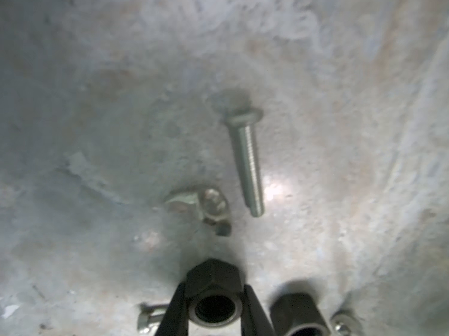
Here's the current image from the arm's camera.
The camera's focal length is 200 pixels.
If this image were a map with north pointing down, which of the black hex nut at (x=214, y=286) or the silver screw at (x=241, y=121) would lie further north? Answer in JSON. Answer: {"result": "the black hex nut"}
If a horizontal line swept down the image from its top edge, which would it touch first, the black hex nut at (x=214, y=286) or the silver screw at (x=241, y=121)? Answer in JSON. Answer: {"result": "the silver screw"}
